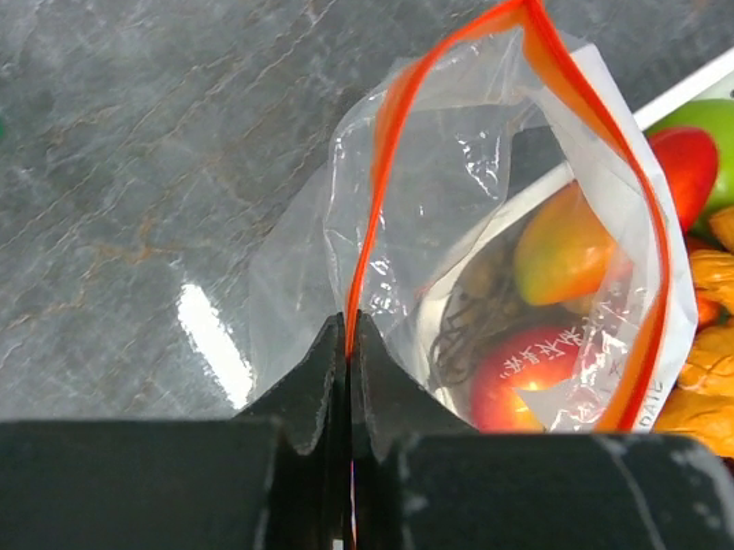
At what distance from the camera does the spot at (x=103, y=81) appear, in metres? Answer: about 0.31 metres
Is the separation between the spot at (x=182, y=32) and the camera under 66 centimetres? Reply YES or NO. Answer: YES
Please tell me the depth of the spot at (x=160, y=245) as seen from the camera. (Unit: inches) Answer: about 13 inches
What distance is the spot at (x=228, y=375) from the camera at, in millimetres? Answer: about 338 millimetres
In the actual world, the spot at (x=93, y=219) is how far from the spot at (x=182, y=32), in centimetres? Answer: about 12 centimetres
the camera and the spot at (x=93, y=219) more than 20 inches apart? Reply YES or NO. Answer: NO
